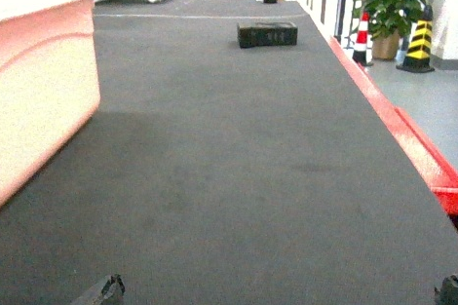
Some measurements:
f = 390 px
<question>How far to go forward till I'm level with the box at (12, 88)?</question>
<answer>Around 21.2 cm</answer>
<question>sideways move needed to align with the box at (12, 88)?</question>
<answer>18.3 cm to the left</answer>
